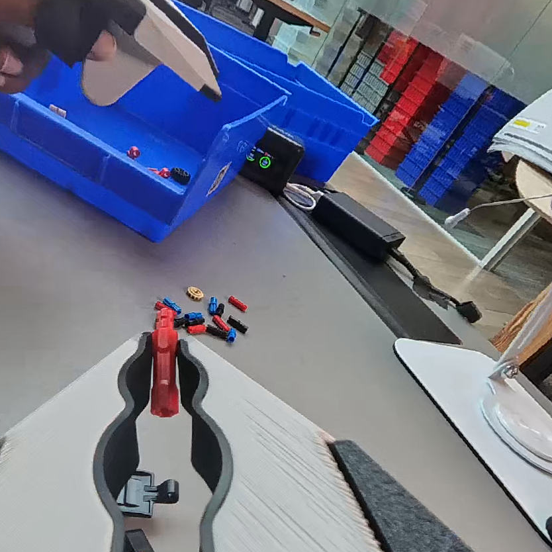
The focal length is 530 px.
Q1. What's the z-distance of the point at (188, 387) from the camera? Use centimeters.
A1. Approximately 12.3 cm.

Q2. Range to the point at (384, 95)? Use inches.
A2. Approximately 220.9 in.

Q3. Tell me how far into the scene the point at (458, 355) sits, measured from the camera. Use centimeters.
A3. Approximately 56.4 cm.

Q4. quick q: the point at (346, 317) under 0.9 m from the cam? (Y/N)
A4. Y.

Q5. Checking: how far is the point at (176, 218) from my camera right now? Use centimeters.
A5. Approximately 41.1 cm.

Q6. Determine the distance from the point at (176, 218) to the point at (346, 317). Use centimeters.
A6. Approximately 18.5 cm.

